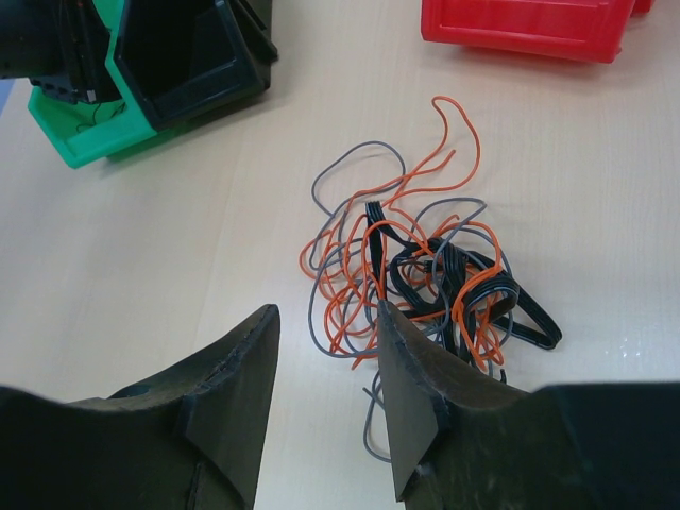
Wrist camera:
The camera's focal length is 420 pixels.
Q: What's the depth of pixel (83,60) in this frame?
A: ~0.358m.
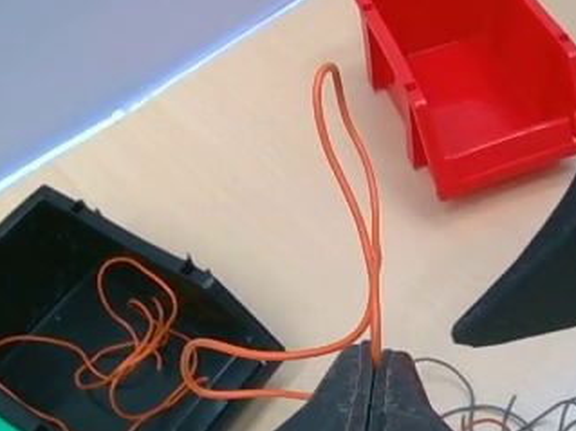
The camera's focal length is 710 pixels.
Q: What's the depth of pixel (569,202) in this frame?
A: ~0.233m.
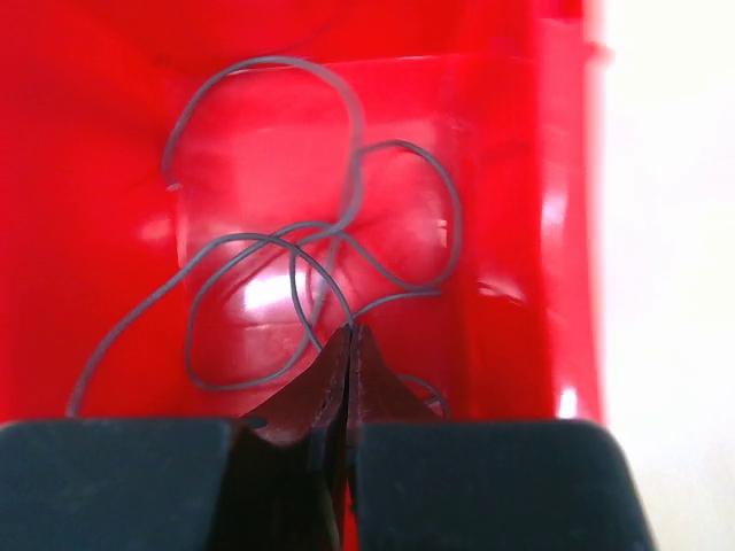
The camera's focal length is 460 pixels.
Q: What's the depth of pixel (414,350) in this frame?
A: ~0.163m.
